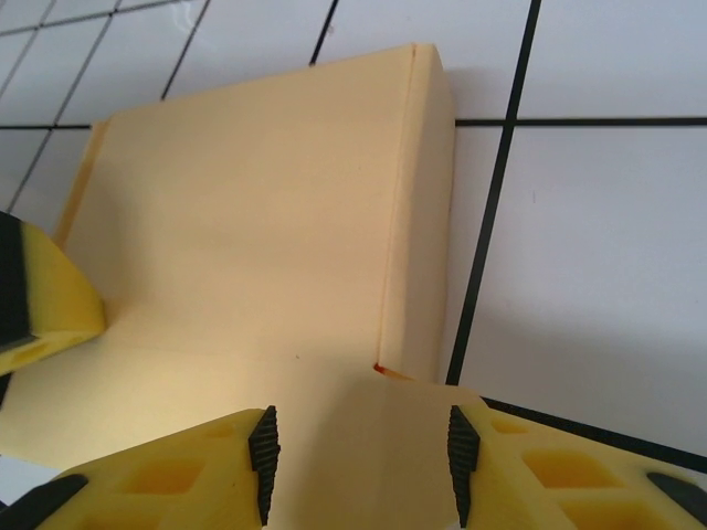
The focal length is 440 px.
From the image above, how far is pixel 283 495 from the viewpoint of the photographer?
103 millimetres

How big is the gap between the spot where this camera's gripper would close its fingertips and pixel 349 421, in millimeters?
12

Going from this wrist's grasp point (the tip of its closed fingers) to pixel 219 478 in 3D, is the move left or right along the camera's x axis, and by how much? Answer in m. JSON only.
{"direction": "left", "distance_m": 0.022}

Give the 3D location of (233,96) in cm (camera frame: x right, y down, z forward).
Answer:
(-4.4, -6.4, 16.0)

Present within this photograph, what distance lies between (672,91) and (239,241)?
149 millimetres

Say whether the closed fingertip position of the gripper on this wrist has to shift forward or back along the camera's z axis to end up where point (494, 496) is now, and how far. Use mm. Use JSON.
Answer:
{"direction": "back", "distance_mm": 24}

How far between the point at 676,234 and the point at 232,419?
5.15 inches

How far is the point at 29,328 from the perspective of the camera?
11.1 centimetres

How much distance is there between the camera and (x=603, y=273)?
0.428 ft

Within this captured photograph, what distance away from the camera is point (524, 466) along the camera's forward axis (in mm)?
65

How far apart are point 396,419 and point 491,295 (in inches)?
2.30

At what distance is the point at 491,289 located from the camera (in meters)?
0.142

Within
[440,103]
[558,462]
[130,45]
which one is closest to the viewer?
[558,462]

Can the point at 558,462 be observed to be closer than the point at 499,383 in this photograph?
Yes

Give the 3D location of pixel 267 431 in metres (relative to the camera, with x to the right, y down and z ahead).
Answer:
(-0.018, 0.033, 0.090)

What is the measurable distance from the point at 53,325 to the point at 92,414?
0.132ft

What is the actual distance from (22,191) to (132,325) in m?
0.207

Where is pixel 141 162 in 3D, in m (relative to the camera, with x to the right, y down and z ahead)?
(-0.084, -0.042, 0.172)

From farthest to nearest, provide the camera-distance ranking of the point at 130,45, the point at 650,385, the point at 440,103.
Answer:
the point at 130,45, the point at 440,103, the point at 650,385

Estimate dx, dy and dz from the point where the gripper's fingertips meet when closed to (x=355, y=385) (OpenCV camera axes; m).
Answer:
(-0.002, -0.006, 0.013)

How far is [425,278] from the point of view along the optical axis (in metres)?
0.130

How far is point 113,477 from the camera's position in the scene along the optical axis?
0.208 ft

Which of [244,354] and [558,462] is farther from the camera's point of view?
[244,354]

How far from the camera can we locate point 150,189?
165 mm

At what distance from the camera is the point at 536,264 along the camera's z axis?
139 millimetres

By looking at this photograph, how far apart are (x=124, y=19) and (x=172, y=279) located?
0.267 metres
